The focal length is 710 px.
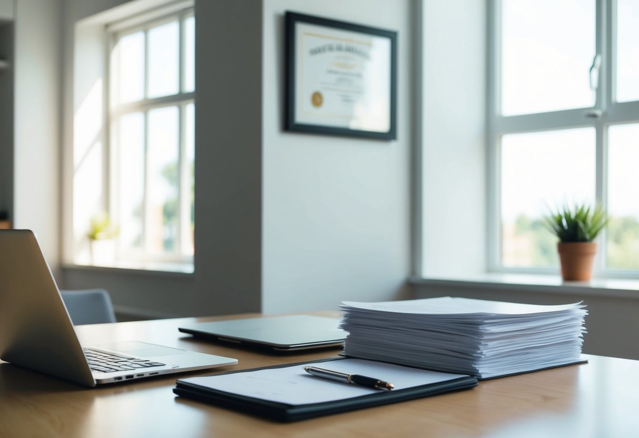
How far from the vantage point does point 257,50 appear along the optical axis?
2.87 metres

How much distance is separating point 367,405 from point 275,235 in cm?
214

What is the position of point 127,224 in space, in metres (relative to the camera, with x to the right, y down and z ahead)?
(-1.20, 0.03, 4.46)

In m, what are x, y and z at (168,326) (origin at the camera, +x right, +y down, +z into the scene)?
(-0.31, 0.22, 1.48)

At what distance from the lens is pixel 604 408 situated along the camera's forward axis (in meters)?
0.78

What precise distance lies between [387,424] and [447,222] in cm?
278

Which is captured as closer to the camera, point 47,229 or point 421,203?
point 421,203

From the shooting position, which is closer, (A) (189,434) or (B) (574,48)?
(A) (189,434)

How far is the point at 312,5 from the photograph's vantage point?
2.99 m

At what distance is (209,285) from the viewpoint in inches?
123

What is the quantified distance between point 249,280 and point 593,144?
1.62 metres

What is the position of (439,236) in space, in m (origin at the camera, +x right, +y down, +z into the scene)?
(0.57, 0.08, 3.38)

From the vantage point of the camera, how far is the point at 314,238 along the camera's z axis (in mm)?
2990

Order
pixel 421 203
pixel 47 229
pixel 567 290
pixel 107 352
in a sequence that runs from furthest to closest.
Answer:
pixel 47 229 > pixel 421 203 > pixel 567 290 > pixel 107 352

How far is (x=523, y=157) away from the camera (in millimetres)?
3438

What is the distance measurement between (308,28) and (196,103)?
63cm

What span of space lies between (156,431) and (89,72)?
4046mm

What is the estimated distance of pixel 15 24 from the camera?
4137mm

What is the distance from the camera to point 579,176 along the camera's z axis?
320 centimetres

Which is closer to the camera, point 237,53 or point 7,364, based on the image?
point 7,364

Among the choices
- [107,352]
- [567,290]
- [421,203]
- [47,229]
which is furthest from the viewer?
[47,229]

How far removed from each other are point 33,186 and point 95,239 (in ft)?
1.55

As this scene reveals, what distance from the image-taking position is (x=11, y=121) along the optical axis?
13.6ft
